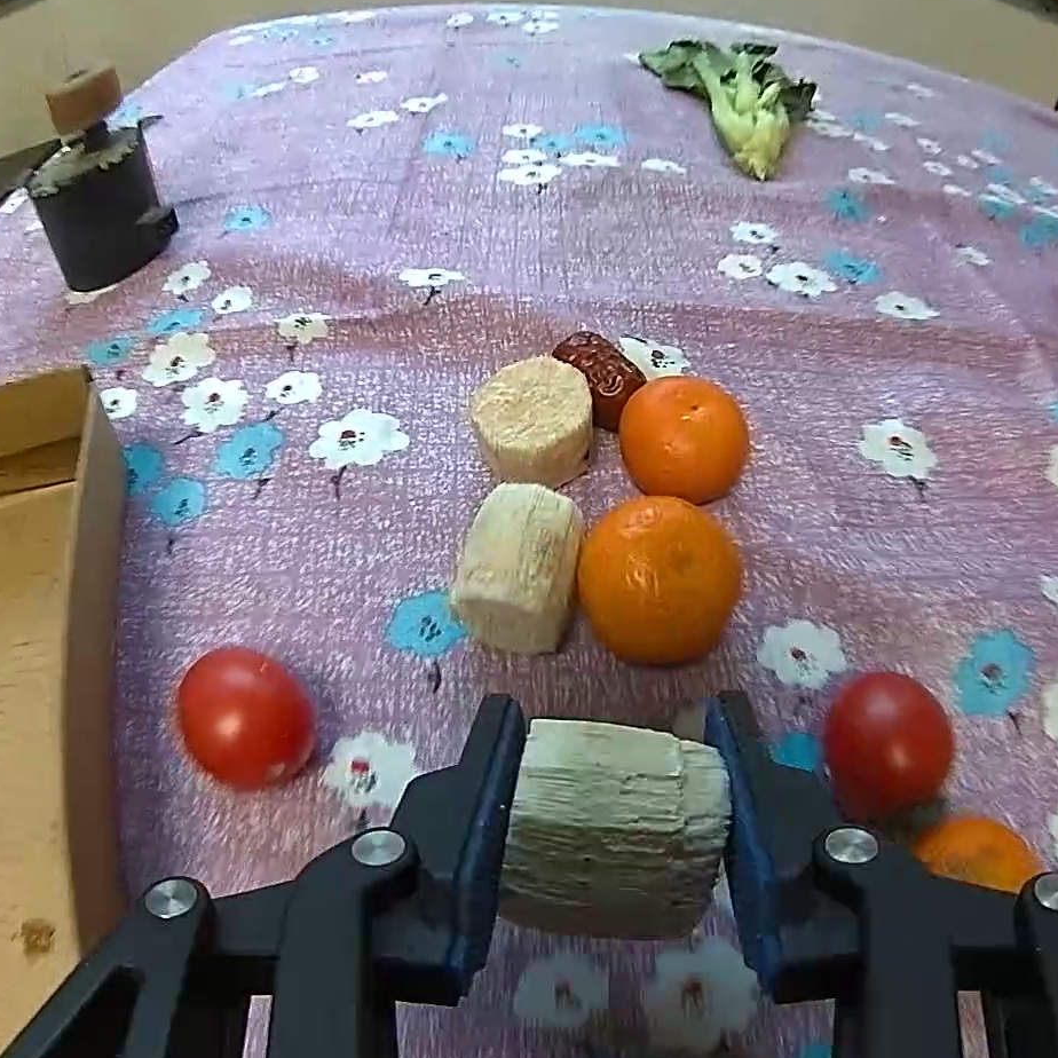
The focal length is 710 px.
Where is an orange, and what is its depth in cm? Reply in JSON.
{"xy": [656, 569], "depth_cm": 14.5}
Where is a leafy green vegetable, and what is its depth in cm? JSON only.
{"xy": [758, 104], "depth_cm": 31.4}
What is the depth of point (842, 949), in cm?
6.4
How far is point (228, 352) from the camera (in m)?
0.208
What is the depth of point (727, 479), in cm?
17.9
